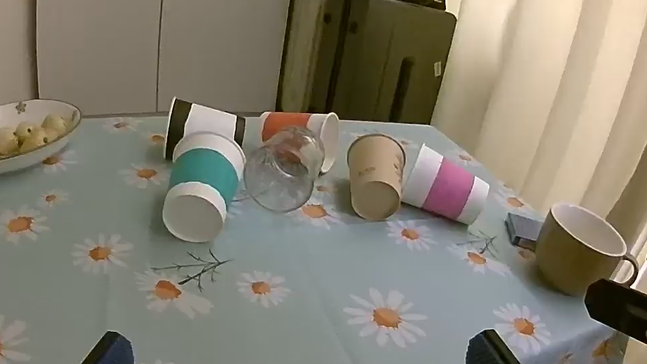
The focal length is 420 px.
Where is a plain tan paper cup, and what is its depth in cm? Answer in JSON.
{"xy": [377, 156], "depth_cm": 44.7}
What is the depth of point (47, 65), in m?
1.34
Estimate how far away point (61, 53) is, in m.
1.34
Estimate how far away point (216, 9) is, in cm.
144.5
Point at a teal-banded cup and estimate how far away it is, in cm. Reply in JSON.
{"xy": [208, 162], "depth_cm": 36.6}
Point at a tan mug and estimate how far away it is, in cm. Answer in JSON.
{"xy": [576, 251], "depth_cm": 34.4}
